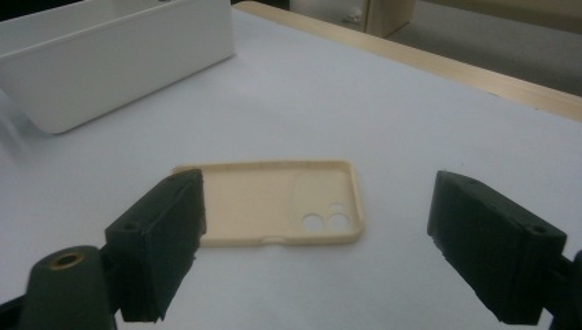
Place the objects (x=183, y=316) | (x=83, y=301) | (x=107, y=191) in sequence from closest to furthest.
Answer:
(x=83, y=301)
(x=183, y=316)
(x=107, y=191)

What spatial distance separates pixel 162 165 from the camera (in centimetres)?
29.2

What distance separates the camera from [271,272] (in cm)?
21.2

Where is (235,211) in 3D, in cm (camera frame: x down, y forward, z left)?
(3.9, 24.9, 4.6)

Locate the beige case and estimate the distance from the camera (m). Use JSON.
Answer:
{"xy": [275, 202], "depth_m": 0.252}

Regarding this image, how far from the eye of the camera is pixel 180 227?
78 mm

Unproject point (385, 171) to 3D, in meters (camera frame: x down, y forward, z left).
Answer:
(0.006, 0.269, -0.085)

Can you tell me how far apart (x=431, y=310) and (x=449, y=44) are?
2.085 metres

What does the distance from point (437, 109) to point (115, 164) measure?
0.341 metres

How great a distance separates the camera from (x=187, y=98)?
36.9cm

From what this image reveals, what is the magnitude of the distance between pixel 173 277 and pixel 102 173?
0.866 ft

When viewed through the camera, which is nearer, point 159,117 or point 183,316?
point 183,316

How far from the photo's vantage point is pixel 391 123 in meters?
0.314

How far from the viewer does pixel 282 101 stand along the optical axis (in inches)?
13.93

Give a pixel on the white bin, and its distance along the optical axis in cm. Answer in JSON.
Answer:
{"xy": [117, 55], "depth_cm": 32.7}

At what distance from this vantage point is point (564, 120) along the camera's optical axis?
29.9 cm

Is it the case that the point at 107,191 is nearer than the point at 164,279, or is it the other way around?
the point at 164,279

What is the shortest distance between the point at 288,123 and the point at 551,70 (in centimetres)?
193.4

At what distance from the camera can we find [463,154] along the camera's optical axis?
0.907 ft
